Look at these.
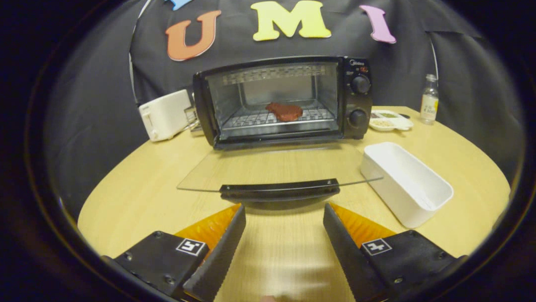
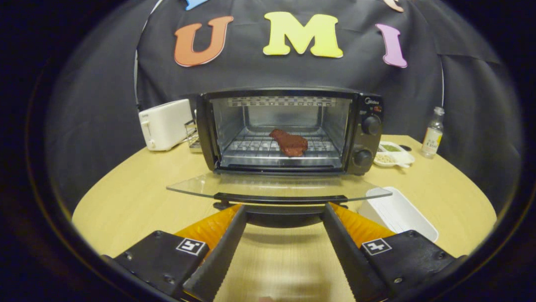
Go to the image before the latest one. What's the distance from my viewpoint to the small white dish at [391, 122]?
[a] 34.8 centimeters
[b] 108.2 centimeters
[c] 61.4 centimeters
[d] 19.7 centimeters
a
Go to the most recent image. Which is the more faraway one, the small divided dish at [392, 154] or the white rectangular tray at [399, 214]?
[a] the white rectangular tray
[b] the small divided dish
b
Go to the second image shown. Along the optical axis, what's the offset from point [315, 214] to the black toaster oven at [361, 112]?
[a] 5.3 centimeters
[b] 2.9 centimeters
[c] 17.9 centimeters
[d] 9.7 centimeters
d
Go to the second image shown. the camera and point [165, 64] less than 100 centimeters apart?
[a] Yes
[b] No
a
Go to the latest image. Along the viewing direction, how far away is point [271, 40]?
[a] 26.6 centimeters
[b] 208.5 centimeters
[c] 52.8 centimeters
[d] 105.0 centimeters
c
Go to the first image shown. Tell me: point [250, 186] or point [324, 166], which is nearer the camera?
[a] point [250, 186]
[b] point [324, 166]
a
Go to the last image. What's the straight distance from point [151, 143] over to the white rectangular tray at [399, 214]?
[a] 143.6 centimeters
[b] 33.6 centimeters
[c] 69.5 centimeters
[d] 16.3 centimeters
c
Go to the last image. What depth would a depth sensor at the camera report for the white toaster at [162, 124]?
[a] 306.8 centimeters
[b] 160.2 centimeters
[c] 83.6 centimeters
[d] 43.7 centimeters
d
